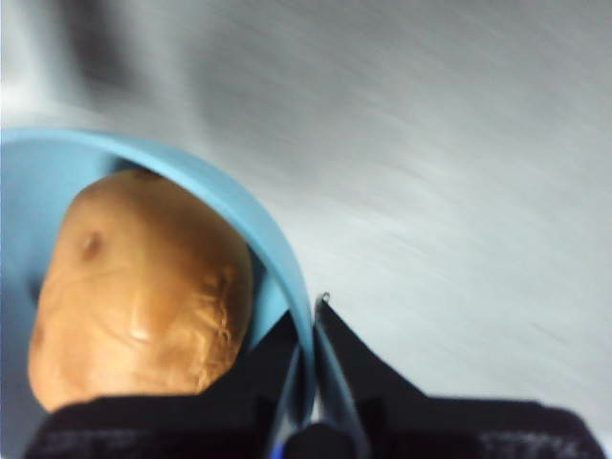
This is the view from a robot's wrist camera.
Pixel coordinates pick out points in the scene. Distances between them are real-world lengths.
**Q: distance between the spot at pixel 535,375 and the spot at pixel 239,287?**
189mm.

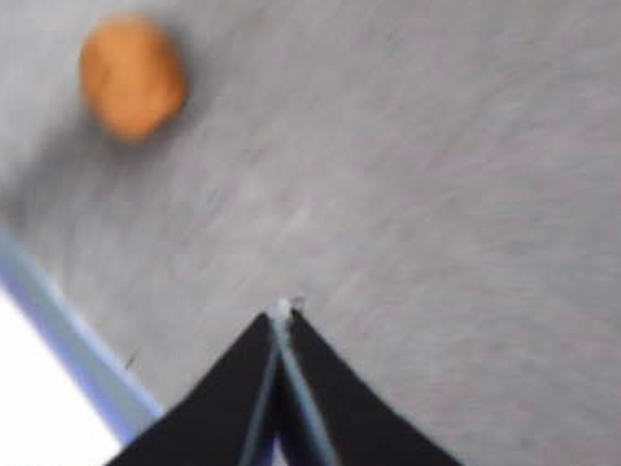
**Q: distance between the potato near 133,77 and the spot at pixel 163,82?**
18mm.

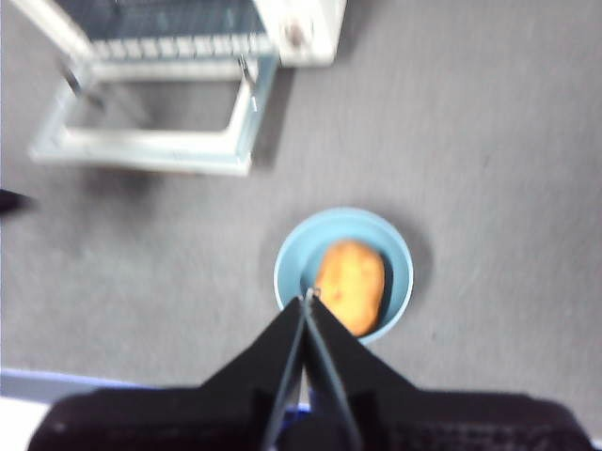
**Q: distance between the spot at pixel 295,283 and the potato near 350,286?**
65mm.

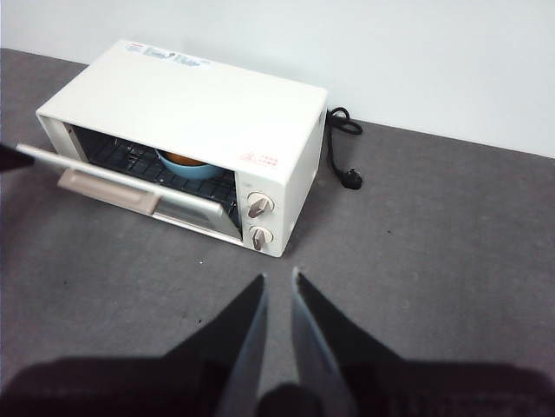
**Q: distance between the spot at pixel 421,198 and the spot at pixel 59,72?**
861mm.

